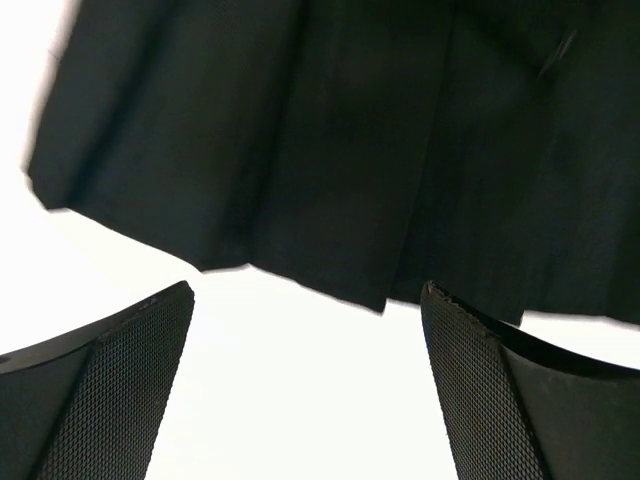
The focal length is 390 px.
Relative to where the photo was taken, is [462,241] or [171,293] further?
[462,241]

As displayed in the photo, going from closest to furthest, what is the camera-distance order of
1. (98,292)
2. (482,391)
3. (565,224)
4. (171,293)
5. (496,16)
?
(482,391) → (171,293) → (496,16) → (565,224) → (98,292)

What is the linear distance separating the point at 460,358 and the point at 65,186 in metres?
0.227

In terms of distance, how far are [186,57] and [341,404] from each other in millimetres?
233

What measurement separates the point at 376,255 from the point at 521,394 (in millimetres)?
157

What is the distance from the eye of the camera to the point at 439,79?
0.199 metres

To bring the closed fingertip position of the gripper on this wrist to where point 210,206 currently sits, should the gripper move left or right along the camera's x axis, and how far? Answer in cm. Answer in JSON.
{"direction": "left", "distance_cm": 5.4}

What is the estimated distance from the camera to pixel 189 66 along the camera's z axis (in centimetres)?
19.7

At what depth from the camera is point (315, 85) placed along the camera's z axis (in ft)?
0.671

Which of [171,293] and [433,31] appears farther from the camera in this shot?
[433,31]

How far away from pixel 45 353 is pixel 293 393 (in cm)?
20.9

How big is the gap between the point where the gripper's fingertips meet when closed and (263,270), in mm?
93

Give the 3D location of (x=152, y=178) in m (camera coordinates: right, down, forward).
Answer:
(-0.091, -0.036, 0.213)

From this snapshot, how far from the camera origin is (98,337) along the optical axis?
0.299 ft

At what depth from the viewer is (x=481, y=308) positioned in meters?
0.234

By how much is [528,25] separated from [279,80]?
126 mm

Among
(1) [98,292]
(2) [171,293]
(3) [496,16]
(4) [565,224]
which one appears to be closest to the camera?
(2) [171,293]

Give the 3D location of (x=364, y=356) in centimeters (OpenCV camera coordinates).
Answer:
(2.9, 7.4, 25.8)

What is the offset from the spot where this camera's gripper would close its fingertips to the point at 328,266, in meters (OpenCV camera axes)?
(0.011, -0.003, 0.085)

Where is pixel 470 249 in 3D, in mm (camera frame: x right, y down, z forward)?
(86, 3, 224)

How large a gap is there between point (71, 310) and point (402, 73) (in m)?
0.251

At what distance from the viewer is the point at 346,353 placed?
0.846ft

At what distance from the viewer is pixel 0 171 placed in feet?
0.754

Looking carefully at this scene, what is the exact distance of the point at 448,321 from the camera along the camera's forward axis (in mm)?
114

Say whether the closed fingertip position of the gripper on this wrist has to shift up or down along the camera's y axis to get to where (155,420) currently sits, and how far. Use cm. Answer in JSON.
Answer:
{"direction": "down", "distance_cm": 3.6}

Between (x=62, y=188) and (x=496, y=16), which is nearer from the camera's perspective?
(x=496, y=16)

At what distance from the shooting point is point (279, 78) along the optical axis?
0.201m
